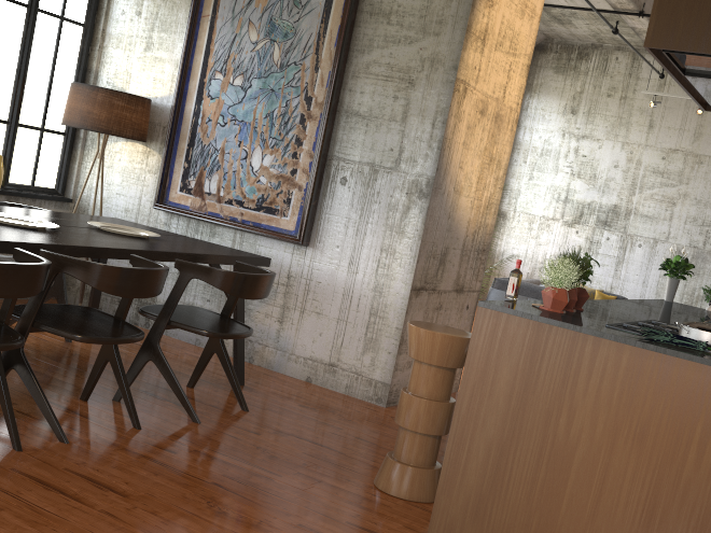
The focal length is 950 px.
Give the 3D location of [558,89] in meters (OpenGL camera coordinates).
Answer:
(3.91, 3.40, -18.46)

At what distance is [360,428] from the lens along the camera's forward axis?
266 inches

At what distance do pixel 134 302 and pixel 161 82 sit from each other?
6.70 feet

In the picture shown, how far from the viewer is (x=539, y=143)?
18.6 m

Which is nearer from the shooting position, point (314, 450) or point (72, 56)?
point (314, 450)

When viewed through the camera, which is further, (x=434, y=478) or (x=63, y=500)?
(x=434, y=478)

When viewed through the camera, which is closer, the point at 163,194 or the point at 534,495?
the point at 534,495

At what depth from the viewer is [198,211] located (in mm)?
8451

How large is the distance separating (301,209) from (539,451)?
409cm

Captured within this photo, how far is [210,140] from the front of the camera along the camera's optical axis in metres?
8.41

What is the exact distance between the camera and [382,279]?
7625 millimetres

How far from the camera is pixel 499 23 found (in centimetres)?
785

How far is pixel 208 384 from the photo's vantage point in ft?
23.3

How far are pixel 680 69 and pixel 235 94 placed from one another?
181 inches

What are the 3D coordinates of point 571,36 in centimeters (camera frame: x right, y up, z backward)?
(404, 432, -1794)

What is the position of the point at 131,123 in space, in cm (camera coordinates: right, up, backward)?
(-194, 125, -831)

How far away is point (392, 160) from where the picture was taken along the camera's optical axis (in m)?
7.62

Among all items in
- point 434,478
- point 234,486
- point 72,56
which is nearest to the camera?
point 234,486

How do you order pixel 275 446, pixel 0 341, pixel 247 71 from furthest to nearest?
pixel 247 71 → pixel 275 446 → pixel 0 341

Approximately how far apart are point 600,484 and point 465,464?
0.63 metres

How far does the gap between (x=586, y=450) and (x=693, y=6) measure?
1.96 meters

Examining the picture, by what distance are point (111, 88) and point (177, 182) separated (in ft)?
4.17

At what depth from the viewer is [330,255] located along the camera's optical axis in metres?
7.86
